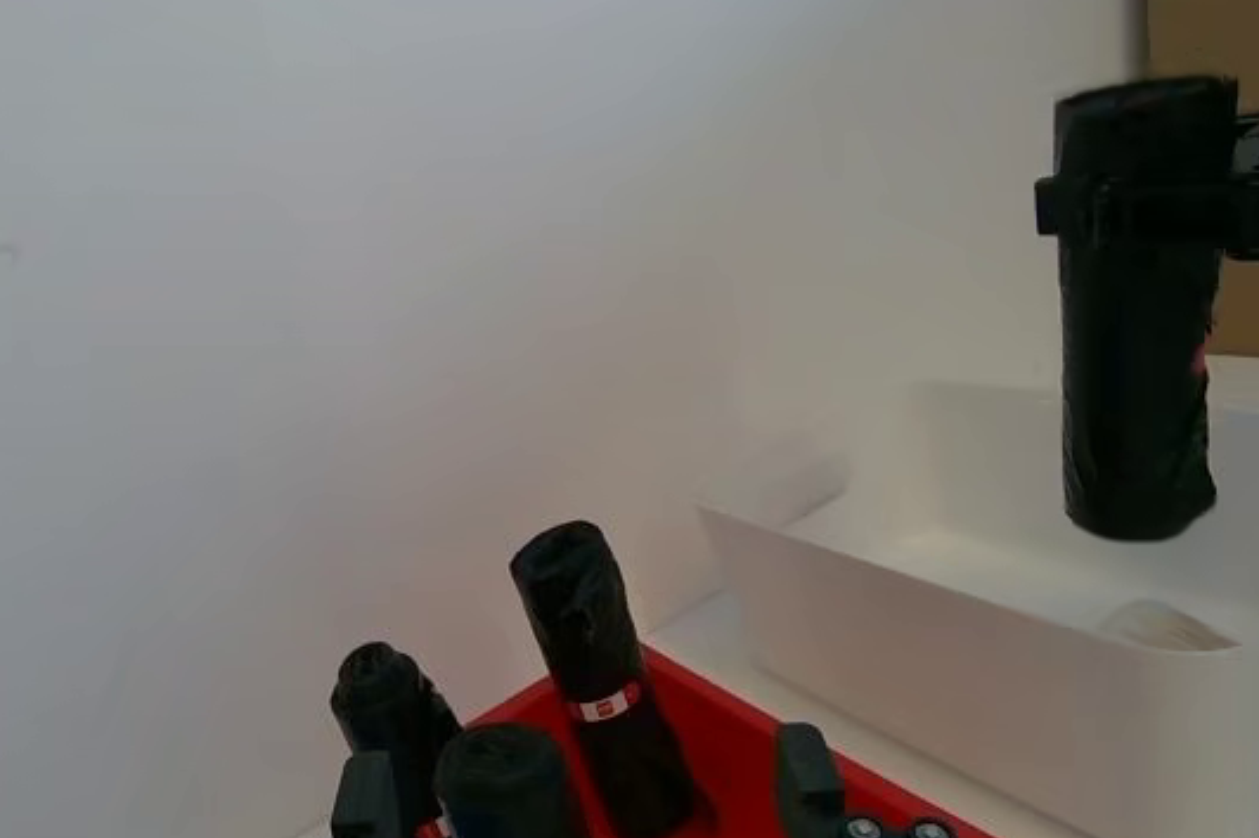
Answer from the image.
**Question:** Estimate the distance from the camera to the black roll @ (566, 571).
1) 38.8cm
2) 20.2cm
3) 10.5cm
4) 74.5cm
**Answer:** 1)

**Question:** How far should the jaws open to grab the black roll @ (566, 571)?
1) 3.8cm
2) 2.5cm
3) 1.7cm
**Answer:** 1)

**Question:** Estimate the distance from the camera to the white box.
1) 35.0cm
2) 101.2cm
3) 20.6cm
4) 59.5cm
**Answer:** 1)

